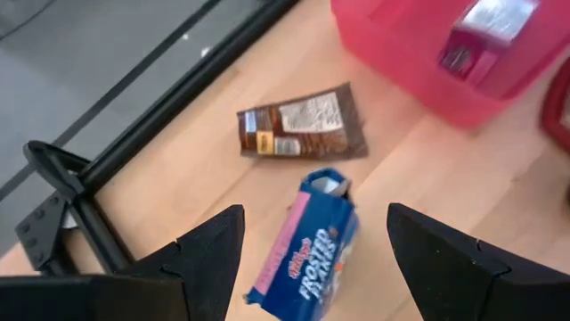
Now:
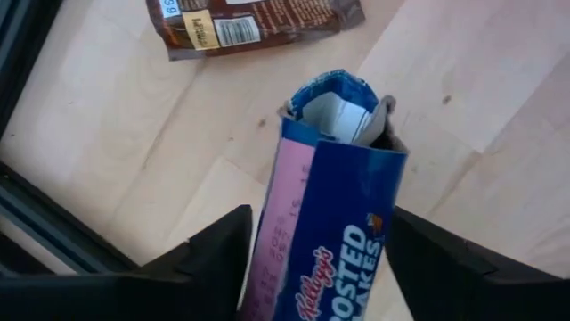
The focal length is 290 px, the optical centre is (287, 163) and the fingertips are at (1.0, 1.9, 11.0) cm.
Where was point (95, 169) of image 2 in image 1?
[160, 219]
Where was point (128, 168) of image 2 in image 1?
[185, 221]
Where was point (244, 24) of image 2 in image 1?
[292, 143]
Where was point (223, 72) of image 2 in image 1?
[271, 170]
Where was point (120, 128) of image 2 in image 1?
[189, 194]
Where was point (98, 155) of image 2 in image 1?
[166, 209]
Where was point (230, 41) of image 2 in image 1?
[280, 151]
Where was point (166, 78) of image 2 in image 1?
[231, 167]
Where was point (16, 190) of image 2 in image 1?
[101, 222]
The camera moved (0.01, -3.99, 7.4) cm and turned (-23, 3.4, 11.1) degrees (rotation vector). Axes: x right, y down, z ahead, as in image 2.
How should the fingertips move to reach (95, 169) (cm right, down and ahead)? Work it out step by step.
Same point in image 1: (160, 219)
Lens distortion: small
Corrected for the turn = (160, 219) rotated by (23, -3.4, -11.1) degrees = (143, 127)
Disparity in x = 143 - 95 = 48 px
Pixels from centre = 143 - 287 = -144 px
Depth = (focal length · move right - pixels from centre · move ahead) / disparity = (290 · 0.01 - (-144) · 7.4) / 48 = (2.9 - (-1065.6)) / 48 = 1068.5 / 48 = 22.3 cm
Right of the camera = (x - centre x) · depth / focal length = (95 - 287) · 22.3 / 290 = -14.8 cm
Down from the camera = (y - centre y) · depth / focal length = (169 - 163) · 22.3 / 290 = 0.5 cm
From the fingertips = (right, down, depth) - fingertips = (-14.8, 0.5, 22.3) - (1.0, 1.9, 11.0) = (-15.8, -1.4, 11.3) cm
If I closed now, would that point be between the fingertips? no
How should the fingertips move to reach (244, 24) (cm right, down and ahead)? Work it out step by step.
Same point in image 1: (292, 143)
Lens distortion: small
Corrected for the turn = (292, 143) rotated by (23, -3.4, -11.1) degrees = (257, 17)
Disparity in x = 257 - 244 = 13 px
Pixels from centre = 257 - 287 = -30 px
Depth = (focal length · move right - pixels from centre · move ahead) / disparity = (290 · 0.01 - (-30) · 7.4) / 13 = (2.9 - (-222)) / 13 = 224.9 / 13 = 17.3 cm
Right of the camera = (x - centre x) · depth / focal length = (244 - 287) · 17.3 / 290 = -2.6 cm
Down from the camera = (y - centre y) · depth / focal length = (24 - 163) · 17.3 / 290 = -8.3 cm
From the fingertips = (right, down, depth) - fingertips = (-2.6, -8.3, 17.3) - (1.0, 1.9, 11.0) = (-3.6, -10.2, 6.3) cm
If I closed now, would that point be between the fingertips? no
